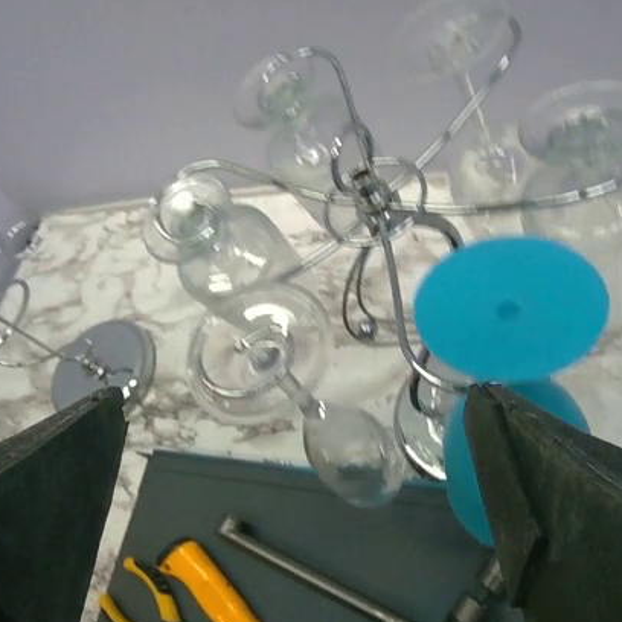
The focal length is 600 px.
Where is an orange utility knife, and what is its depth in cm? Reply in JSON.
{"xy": [185, 561], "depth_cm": 52.9}
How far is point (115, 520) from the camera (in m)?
0.641
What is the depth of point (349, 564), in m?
0.499
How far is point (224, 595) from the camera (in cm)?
50.7
